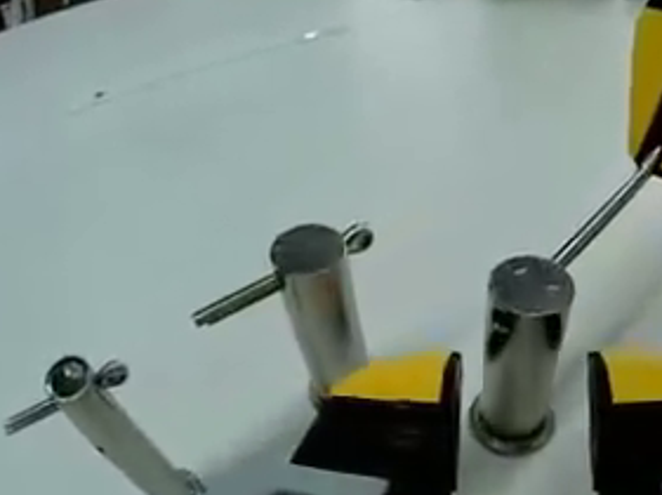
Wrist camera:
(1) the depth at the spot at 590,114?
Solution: About 296 millimetres.
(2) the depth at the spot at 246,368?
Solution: About 179 millimetres.
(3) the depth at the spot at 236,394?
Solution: About 170 millimetres.
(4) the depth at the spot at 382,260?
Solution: About 214 millimetres.
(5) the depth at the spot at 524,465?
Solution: About 133 millimetres.
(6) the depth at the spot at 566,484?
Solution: About 125 millimetres.
